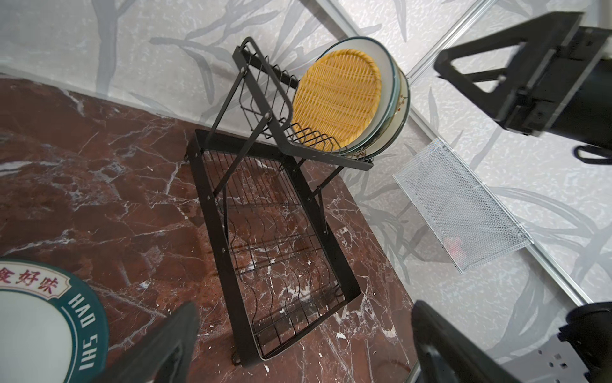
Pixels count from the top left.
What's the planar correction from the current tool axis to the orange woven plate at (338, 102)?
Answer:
right 63 mm and up 45 mm
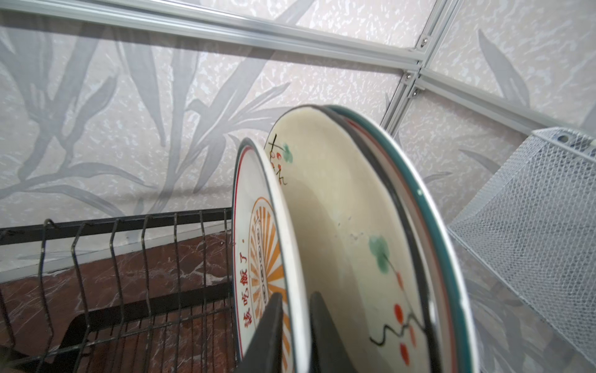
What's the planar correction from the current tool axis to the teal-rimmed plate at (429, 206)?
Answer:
right 41 mm and up 54 mm
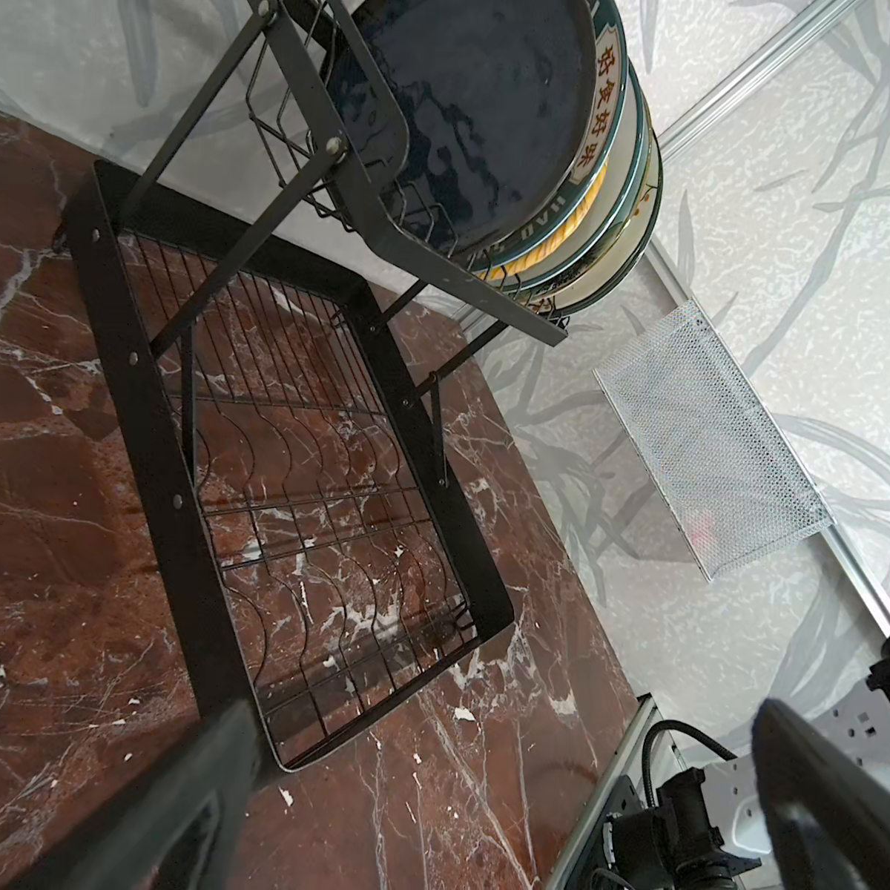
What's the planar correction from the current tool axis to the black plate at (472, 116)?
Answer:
left 20 mm and up 120 mm
